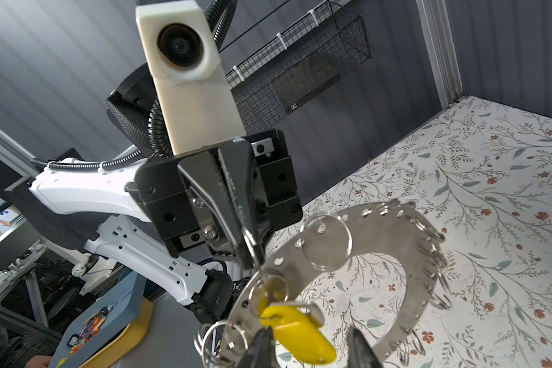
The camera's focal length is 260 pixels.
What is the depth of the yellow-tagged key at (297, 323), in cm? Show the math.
Actual span: about 3.2 cm
Opposite edges: (276, 303), (334, 360)
Span in the image = sqrt((334 - 276)^2 + (360 - 303)^2) = 81 px
Distance = focal length * actual span / span in the image = 260 * 3.2 / 81 = 10.3 cm
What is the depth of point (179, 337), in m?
0.662
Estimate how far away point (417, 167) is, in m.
0.635
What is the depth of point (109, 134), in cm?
63.3
